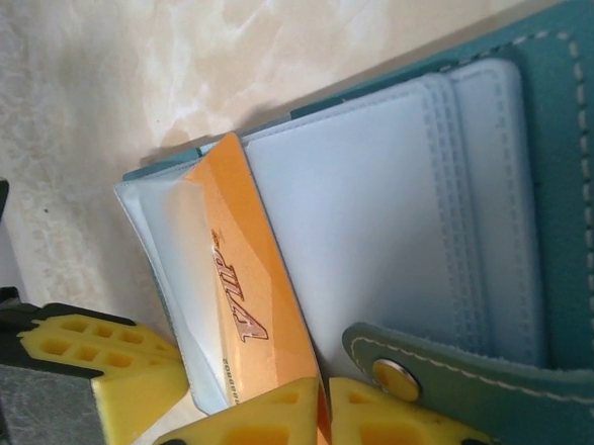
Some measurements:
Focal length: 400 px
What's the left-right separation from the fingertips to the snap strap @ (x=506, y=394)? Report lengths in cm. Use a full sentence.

Centering the tool tip on the snap strap @ (x=506, y=394) calls for a sideways translation of 2.6 centimetres right.

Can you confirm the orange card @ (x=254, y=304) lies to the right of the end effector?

No.

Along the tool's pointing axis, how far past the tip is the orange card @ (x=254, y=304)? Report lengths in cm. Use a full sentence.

Measured along the approach axis, the fingertips are short of the orange card @ (x=254, y=304) by 2.1 centimetres.

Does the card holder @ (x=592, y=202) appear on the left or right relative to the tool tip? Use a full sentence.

With the gripper as reference, the card holder @ (x=592, y=202) sits to the right.

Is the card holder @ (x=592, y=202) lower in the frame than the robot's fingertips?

No.

